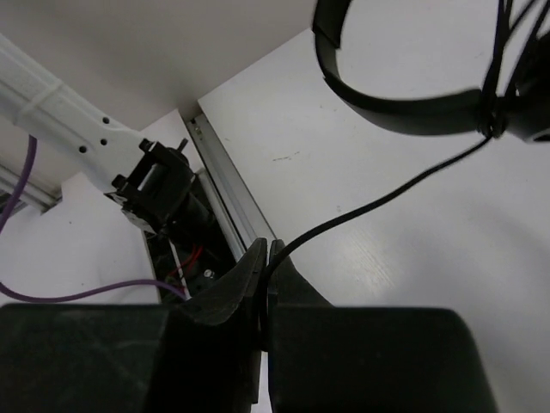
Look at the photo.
Prompt: Distance the end effector must still advance to draw even with the black headphones, in m?
Response: 0.025m

Prompt: The black headphones: left or right of the hand?
Response: right

